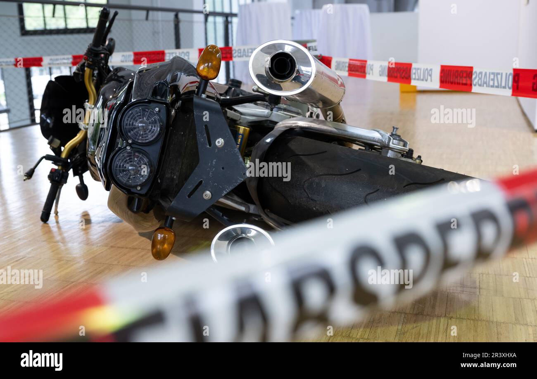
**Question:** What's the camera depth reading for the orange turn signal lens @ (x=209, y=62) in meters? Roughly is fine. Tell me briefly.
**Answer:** 2.0 m or so.

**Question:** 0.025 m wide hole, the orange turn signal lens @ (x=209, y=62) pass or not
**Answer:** nope

